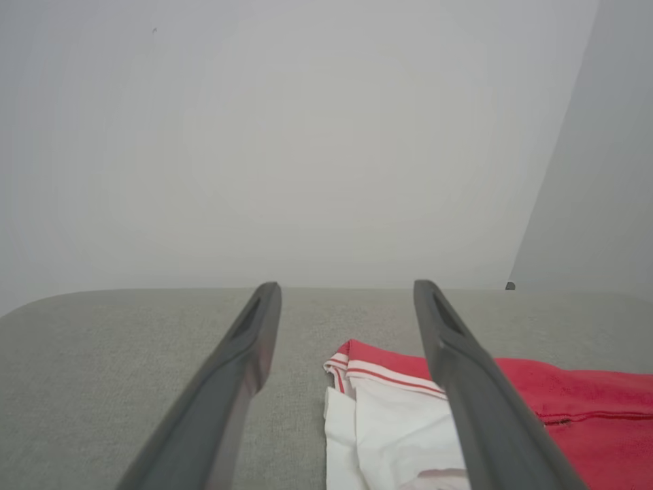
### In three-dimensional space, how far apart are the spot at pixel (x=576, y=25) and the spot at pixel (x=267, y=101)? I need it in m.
Around 0.573 m.

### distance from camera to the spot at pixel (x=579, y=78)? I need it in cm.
Around 59.7 cm.

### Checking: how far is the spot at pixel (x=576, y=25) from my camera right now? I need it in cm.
Around 55.4 cm.

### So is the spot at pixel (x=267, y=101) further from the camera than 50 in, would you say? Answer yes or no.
No.

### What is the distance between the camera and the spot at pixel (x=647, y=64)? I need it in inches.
Around 23.8 in.

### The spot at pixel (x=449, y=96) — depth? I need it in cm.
Around 57.2 cm.

